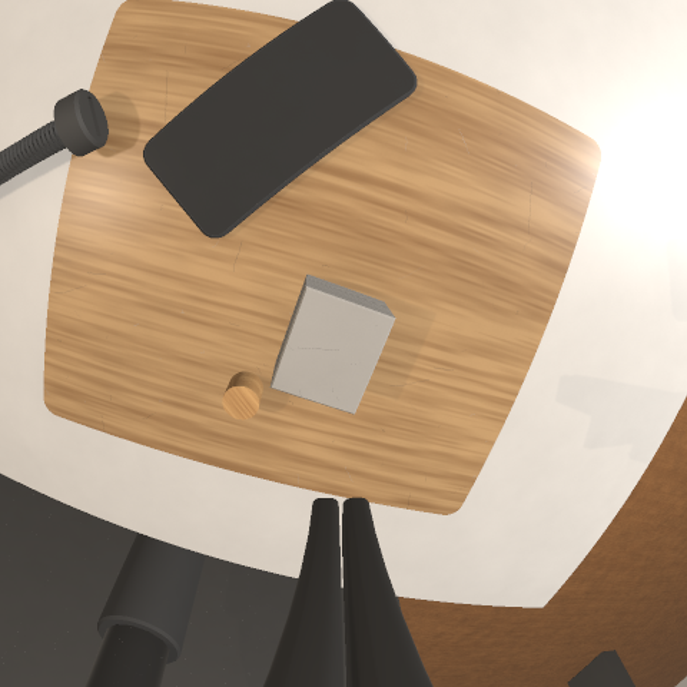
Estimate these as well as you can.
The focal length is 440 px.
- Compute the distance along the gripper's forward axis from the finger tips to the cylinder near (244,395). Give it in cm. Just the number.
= 14.6
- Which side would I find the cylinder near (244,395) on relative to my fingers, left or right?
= left
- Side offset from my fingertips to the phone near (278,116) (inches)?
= left 1.2
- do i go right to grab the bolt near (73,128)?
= nope
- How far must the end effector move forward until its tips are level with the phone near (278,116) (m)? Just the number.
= 0.161
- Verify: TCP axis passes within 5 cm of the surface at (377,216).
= nope
